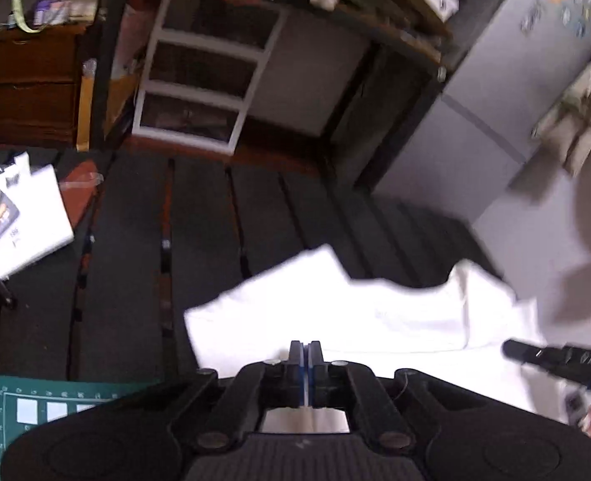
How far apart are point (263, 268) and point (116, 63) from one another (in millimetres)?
994

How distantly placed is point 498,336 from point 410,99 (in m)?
0.815

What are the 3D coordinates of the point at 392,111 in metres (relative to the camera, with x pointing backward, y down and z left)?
(-0.966, -0.448, -0.326)

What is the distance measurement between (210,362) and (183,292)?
0.055 m

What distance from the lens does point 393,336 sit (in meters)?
0.221

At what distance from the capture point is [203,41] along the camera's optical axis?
0.909 meters

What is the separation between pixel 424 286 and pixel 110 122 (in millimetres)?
1077

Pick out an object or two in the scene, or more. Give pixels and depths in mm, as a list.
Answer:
- white shirt (348, 317): 216 mm
- dark slatted counter (131, 242): 202 mm

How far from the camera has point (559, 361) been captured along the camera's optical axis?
172 millimetres

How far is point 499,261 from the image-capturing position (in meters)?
1.065

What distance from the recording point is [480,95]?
0.763 m

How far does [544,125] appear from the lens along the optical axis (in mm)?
767

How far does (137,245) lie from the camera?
20.3cm

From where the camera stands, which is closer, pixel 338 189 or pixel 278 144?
pixel 338 189

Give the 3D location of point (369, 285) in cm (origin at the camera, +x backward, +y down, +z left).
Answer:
(-25.5, 3.7, -6.3)

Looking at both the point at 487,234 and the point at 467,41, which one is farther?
the point at 487,234

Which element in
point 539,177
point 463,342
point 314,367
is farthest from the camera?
point 539,177

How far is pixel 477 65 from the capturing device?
2.281ft
